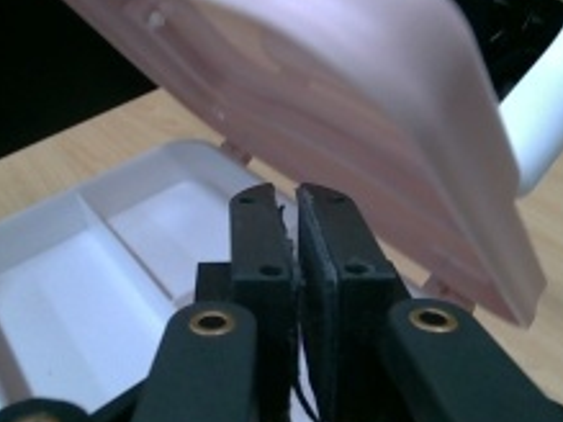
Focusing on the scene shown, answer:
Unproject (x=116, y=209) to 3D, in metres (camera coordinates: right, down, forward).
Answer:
(-0.094, -0.001, 0.312)

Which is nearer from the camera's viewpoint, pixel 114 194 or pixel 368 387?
pixel 368 387

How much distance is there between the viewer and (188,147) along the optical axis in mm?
323

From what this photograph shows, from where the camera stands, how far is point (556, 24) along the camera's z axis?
193.5 centimetres

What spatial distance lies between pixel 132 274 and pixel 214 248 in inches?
1.76

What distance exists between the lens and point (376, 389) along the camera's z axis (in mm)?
84

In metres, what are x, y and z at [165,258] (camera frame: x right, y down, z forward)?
(-0.059, 0.024, 0.283)

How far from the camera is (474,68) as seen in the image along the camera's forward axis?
0.133 meters

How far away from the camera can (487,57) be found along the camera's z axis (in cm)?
174.0

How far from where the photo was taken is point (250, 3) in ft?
0.428

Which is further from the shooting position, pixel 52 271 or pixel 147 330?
pixel 52 271

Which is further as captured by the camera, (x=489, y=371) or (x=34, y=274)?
(x=34, y=274)

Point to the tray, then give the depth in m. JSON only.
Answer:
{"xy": [80, 279], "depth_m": 0.277}

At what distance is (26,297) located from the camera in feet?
0.887

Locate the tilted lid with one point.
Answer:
[302,50]

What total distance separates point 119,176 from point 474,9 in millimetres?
1509

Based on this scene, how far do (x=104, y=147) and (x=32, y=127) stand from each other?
59.4cm

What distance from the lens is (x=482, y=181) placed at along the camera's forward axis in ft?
0.491

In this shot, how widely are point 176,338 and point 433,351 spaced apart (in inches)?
1.22
